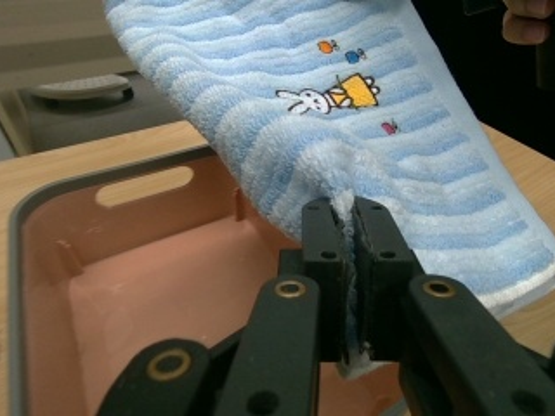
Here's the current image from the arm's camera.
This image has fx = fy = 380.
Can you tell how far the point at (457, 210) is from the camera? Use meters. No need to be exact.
0.16 meters.
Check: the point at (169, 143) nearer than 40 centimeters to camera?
No.
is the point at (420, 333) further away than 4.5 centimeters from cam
Yes.
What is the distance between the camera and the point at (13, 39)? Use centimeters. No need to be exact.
116 centimeters.
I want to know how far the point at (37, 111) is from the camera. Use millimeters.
1733 millimeters.
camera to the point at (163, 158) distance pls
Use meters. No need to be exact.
0.33 meters.
